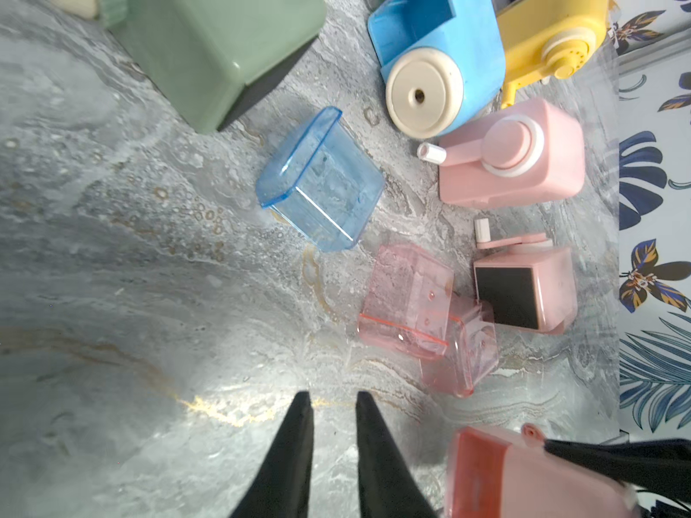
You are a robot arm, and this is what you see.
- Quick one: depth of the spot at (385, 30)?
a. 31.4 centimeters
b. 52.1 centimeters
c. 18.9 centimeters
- c
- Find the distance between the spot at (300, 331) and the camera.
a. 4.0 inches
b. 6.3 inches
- b
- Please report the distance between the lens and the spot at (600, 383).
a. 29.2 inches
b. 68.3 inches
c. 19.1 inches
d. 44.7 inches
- c
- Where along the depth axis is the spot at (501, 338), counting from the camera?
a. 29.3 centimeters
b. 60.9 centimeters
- a
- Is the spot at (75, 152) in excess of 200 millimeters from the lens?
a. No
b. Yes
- a
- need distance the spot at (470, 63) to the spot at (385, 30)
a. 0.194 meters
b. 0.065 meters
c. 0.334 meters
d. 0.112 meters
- b
